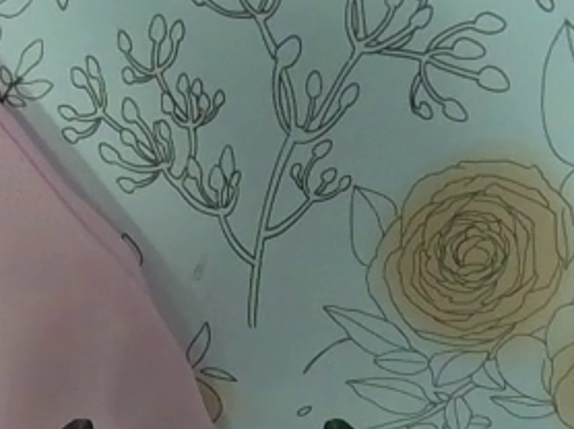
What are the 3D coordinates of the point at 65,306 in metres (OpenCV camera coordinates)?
(-0.046, 0.019, 0.163)

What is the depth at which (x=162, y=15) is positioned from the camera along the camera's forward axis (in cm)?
15.1

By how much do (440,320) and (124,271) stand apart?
0.065m

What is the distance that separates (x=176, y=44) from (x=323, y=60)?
0.027m

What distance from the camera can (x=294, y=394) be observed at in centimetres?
16.9

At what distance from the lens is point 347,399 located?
6.69 inches

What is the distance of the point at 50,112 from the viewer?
15.4 cm

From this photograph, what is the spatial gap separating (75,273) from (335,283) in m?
0.052

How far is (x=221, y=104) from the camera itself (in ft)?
0.509

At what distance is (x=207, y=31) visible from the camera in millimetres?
152

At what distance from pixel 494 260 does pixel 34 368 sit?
0.318 feet

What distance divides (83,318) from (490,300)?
83 mm

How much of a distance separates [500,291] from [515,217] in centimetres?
1.5

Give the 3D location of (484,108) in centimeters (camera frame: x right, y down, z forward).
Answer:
(3.6, -1.9, 15.7)

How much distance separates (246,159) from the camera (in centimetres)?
15.8

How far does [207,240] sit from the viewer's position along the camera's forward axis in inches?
6.33

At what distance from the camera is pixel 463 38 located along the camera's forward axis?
0.154 m

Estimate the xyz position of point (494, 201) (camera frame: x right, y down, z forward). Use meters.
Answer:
(0.039, -0.002, 0.161)
